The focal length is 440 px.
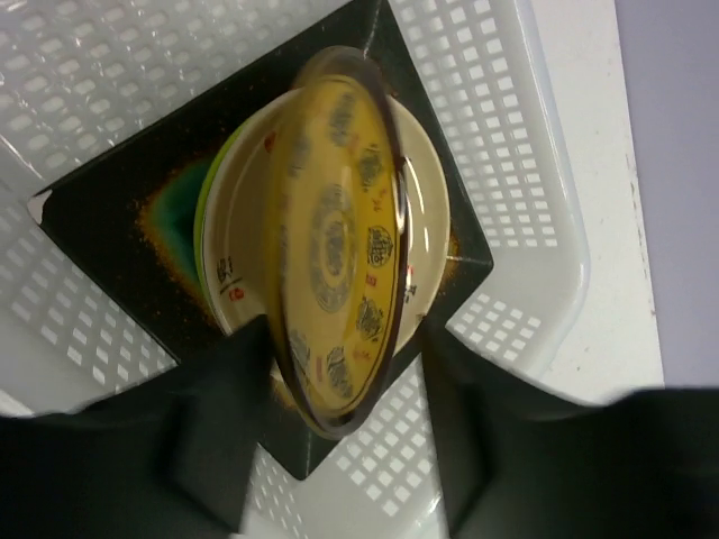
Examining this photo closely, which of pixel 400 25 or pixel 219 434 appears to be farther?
pixel 400 25

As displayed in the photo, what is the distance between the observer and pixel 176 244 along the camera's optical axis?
20.1 centimetres

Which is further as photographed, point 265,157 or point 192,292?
point 192,292

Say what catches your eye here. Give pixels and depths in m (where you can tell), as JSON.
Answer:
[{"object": "brown-yellow patterned plate", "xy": [337, 241], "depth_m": 0.154}, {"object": "cream plate", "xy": [433, 202], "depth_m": 0.240}, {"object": "plastic bin", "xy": [528, 202], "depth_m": 0.279}, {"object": "teal square plate", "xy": [112, 225], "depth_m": 0.180}, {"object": "lime-green plate", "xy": [202, 213]}]

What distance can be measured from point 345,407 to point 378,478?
13.1 centimetres

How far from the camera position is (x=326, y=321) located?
0.152 m

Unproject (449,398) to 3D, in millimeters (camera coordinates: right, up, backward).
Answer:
(20, -28, -101)

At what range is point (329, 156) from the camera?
14.6cm

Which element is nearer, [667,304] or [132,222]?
[132,222]

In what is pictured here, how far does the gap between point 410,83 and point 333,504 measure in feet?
0.809

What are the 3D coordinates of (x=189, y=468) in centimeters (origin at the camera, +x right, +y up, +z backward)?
(-3.2, -3.5, -8.0)

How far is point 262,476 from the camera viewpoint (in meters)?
0.219

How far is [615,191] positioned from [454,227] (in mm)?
323

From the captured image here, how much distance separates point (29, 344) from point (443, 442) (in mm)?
116

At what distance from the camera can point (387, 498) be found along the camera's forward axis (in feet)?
0.817

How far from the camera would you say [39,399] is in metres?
0.122

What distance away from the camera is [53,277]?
156mm

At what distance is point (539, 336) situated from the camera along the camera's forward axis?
292mm
